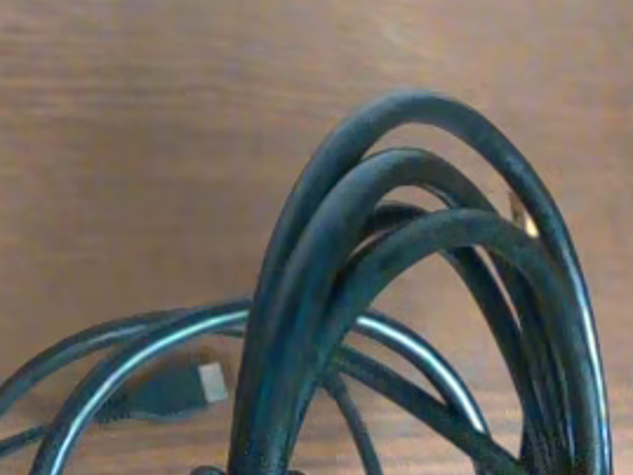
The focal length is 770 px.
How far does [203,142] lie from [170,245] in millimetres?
53

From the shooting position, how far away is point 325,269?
9.2 centimetres

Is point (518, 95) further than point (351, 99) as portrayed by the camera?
Yes

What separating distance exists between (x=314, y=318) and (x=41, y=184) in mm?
256

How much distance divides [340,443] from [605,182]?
0.684 ft

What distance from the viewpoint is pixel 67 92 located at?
1.092 ft

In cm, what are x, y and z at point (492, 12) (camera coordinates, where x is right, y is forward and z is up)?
(9.7, 43.2, 12.5)

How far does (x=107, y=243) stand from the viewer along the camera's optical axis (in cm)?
31.8

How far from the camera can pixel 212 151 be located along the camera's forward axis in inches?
13.69

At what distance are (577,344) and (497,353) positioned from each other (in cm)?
22.4

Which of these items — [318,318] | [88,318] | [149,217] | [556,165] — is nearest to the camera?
[318,318]

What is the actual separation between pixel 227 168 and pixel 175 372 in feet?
0.319

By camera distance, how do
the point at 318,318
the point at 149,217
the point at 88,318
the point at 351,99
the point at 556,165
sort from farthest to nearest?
the point at 556,165 > the point at 351,99 > the point at 149,217 > the point at 88,318 > the point at 318,318

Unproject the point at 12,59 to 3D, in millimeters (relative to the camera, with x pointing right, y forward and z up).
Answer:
(-135, 329, 79)

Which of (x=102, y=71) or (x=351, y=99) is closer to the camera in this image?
(x=102, y=71)

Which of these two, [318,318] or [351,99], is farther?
[351,99]

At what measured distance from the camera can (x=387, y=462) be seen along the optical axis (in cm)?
32.9

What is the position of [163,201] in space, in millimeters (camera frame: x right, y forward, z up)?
(-68, 332, 16)

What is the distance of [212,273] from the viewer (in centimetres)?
32.9

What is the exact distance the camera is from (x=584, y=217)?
16.02 inches

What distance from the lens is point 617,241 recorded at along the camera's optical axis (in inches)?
16.12

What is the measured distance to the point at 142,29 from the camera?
356mm

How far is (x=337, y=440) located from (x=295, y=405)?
24.8 cm
